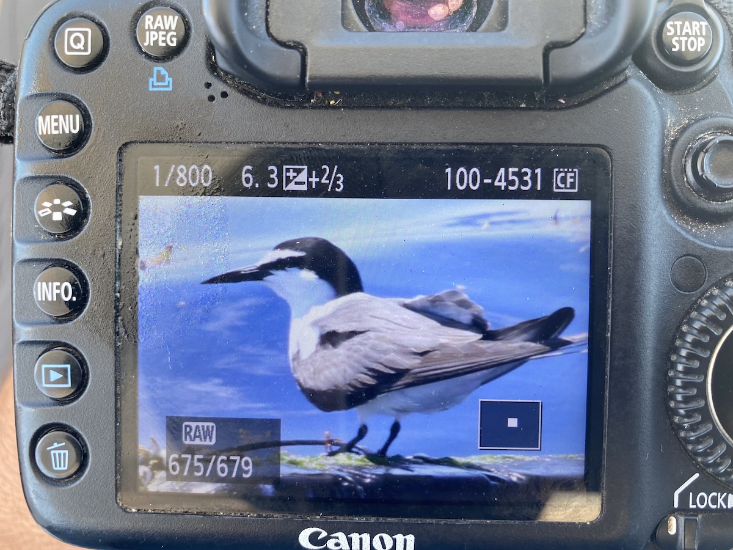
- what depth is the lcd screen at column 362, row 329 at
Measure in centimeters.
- 13.2cm.
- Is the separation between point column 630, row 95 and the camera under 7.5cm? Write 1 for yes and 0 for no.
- 0
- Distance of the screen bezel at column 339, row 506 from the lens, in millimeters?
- 135mm.
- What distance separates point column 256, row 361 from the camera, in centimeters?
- 13.3cm.
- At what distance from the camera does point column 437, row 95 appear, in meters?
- 0.131m.
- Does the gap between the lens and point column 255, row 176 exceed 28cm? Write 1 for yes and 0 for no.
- 0
